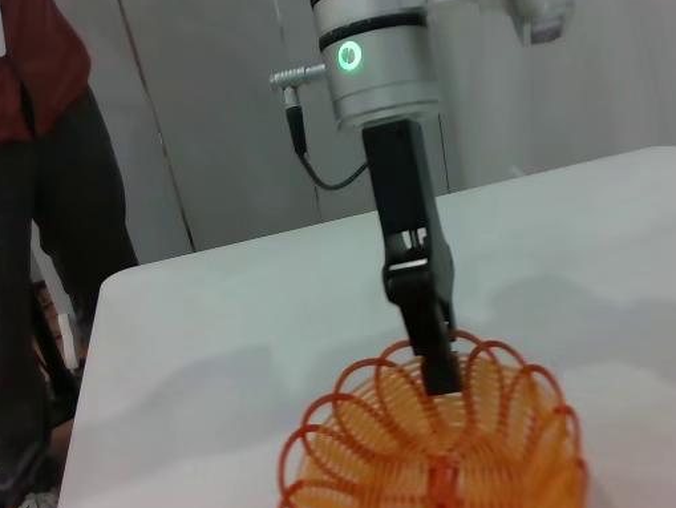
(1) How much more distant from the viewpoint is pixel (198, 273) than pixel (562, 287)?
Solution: 12.2 cm
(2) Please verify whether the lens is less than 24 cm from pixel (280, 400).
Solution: no
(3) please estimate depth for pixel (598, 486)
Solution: 42.4 cm
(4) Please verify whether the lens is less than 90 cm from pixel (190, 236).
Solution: no
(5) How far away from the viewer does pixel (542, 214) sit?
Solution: 74.4 cm
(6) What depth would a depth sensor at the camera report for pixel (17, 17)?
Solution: 121.6 cm
